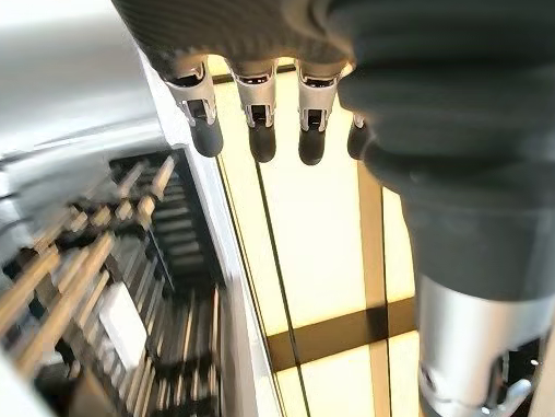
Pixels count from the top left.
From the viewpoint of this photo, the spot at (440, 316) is 2.6 in away.
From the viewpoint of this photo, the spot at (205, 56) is 4.8 in away.
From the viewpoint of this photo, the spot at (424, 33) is 1.9 in away.
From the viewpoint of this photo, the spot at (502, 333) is 2.4 in away.
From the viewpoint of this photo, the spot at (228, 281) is 21.4 in away.
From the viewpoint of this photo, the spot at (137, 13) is 3.3 in away.
